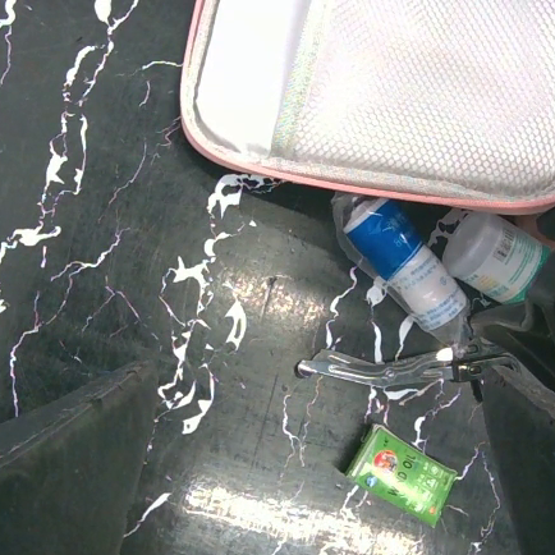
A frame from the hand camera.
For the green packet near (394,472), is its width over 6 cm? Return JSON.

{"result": false}

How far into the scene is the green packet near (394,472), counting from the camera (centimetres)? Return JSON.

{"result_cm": 31.0}

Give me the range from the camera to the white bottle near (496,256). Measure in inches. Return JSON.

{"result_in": 12.4}

